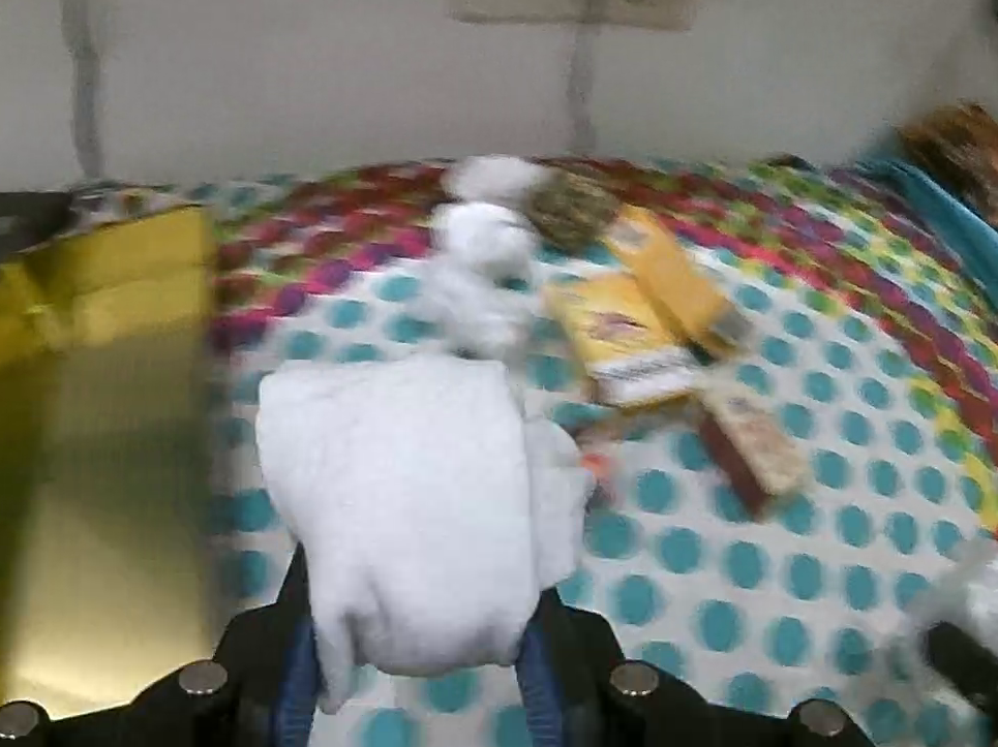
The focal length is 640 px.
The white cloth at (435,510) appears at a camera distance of 4 inches.
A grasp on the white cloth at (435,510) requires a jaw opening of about 2 inches.
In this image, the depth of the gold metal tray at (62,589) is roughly 10 inches.
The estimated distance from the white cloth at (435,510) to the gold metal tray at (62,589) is 10 inches.
